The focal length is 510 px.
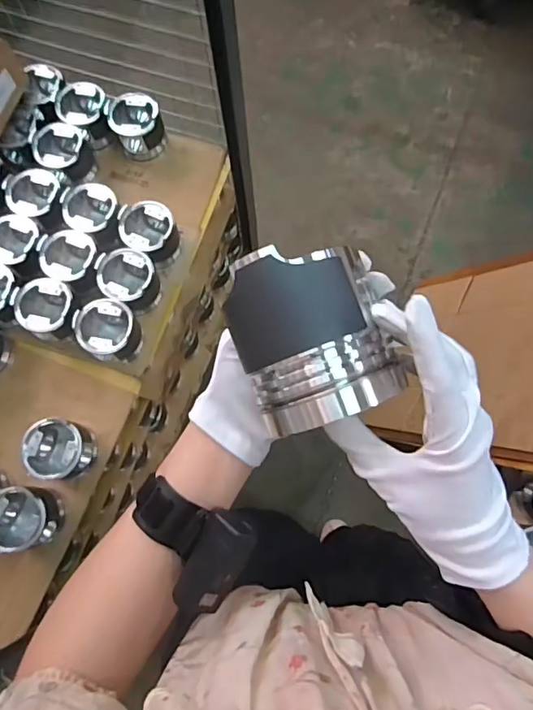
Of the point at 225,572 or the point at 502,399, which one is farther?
the point at 502,399

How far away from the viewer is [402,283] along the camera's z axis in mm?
1629

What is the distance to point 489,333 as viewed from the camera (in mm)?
1181

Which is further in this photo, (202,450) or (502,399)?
(502,399)

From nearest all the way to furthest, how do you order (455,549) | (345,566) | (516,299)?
(455,549)
(345,566)
(516,299)

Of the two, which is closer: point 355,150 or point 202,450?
point 202,450

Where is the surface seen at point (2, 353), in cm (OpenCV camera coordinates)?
(-48.3, -0.2, 92.6)

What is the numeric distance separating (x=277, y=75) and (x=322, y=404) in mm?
1760

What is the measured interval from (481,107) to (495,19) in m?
0.312

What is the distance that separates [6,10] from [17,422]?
760 millimetres

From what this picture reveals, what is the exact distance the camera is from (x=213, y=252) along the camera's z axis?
3.803ft

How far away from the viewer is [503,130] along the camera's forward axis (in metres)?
1.730

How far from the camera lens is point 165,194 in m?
1.050

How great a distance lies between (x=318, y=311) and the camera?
1.005 feet

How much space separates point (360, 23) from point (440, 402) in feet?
6.580

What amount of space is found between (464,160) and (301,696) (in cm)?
180.3

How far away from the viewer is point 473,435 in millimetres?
292

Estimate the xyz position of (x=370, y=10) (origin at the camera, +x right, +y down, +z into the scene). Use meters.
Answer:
(0.378, -1.255, 1.850)

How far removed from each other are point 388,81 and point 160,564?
191.9 centimetres

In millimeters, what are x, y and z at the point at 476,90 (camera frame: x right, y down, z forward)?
(713, -897, 1721)

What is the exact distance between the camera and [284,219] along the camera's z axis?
1.709m

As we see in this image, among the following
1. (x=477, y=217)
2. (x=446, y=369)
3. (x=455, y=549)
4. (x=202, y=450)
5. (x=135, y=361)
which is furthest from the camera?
(x=477, y=217)

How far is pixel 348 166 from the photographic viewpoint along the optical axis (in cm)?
169.0
